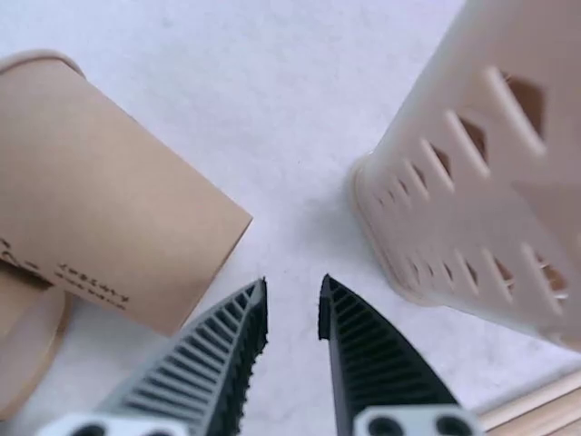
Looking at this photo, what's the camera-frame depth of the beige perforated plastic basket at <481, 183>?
Roughly 83 mm.
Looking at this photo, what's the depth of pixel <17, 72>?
Roughly 116 mm.
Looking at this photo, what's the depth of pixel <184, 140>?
Roughly 177 mm.
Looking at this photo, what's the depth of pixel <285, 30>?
Roughly 179 mm.
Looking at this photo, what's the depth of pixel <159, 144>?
Roughly 137 mm.
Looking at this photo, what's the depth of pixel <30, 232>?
Roughly 119 mm.
